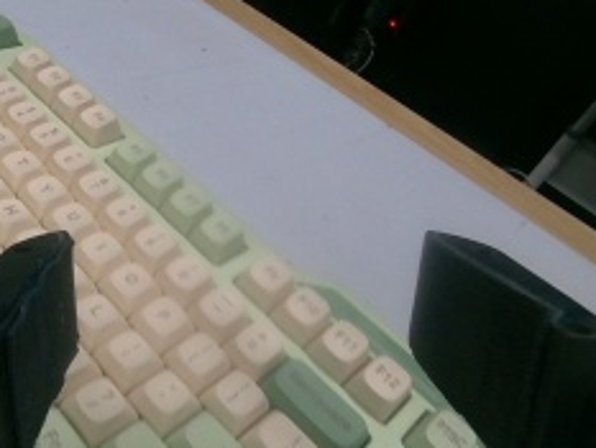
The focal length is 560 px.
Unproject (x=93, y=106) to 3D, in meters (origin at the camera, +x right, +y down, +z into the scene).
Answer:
(-0.099, -0.057, 0.260)

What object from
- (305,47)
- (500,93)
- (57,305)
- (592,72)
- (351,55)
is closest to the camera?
(57,305)

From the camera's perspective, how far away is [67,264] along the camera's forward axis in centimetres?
9.0

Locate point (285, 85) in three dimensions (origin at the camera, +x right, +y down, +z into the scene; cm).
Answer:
(-1.2, -10.7, 44.3)

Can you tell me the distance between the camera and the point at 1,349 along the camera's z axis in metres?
0.063

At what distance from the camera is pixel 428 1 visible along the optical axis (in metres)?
1.793

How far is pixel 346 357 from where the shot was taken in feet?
0.657

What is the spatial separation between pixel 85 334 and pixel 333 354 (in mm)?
87

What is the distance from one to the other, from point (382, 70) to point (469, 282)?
1923mm

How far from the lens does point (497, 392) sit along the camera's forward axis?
85 mm

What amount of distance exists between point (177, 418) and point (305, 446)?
1.60 inches

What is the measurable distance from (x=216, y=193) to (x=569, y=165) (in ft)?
4.896

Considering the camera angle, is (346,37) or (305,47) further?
(346,37)

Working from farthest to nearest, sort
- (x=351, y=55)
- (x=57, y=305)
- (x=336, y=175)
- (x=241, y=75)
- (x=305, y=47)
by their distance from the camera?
(x=351, y=55) → (x=305, y=47) → (x=241, y=75) → (x=336, y=175) → (x=57, y=305)

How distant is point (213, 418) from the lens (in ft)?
0.556

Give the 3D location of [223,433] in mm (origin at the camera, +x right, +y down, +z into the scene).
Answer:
(-23, 64, 166)

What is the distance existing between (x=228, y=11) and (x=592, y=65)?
1254 mm

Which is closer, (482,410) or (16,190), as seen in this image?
(482,410)

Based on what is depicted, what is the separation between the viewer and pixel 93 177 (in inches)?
8.83

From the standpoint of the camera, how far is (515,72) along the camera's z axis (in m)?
1.644

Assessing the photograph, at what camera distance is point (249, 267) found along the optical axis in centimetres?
21.9

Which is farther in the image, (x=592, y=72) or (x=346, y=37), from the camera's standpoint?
(x=346, y=37)

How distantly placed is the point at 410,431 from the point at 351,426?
26 millimetres
